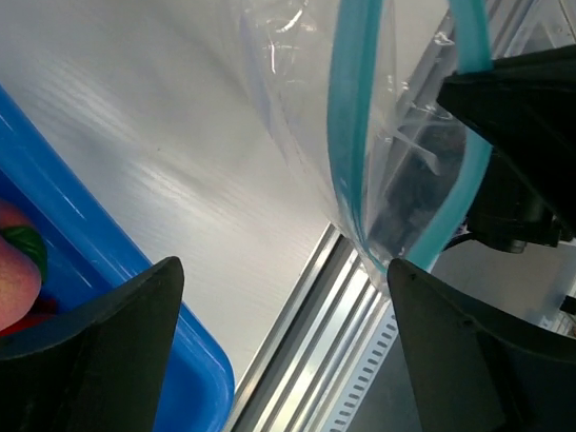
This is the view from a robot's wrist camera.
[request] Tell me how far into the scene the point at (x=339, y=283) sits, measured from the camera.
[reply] Approximately 42.1 centimeters.
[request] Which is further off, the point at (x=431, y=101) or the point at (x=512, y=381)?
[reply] The point at (x=431, y=101).
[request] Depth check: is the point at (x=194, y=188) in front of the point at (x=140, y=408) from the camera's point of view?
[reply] No.
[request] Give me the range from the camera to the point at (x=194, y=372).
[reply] Approximately 21.2 centimeters.
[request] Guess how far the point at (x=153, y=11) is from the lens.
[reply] Approximately 27.5 centimeters.
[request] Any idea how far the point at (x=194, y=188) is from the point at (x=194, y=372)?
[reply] Approximately 14.9 centimeters.
